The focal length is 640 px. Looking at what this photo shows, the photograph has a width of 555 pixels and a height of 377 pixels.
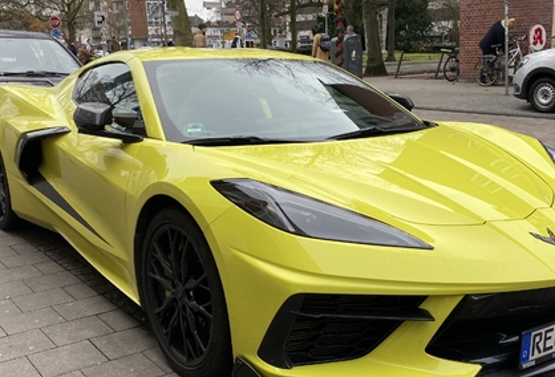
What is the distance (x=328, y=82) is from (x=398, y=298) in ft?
6.22

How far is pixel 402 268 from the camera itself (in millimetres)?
2086

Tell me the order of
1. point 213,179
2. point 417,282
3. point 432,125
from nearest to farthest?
point 417,282
point 213,179
point 432,125

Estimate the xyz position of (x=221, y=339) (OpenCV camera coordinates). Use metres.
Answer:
(-0.21, 0.58, 2.48)

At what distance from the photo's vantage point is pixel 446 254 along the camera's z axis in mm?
2131

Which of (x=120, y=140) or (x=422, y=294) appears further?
(x=120, y=140)

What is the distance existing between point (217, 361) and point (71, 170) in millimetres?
1794

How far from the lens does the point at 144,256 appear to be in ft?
9.79

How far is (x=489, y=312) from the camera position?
6.98 ft

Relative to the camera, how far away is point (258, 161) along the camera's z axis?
2678 millimetres

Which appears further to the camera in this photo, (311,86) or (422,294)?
(311,86)

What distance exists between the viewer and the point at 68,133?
157 inches

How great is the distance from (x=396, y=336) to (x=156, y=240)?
121cm

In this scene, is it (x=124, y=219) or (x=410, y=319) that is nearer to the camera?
(x=410, y=319)

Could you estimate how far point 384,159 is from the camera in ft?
9.28

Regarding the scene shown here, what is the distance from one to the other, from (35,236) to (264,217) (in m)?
3.39

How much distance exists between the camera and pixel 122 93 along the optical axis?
361 centimetres

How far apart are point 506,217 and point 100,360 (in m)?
1.95

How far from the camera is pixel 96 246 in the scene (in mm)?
3564

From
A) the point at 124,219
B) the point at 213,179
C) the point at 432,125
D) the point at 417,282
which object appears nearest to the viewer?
the point at 417,282

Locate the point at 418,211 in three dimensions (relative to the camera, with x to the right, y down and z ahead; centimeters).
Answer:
(53, 9, 233)

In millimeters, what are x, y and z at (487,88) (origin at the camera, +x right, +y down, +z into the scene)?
(5515, -2628, 16254)

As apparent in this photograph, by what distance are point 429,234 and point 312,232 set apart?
42 cm
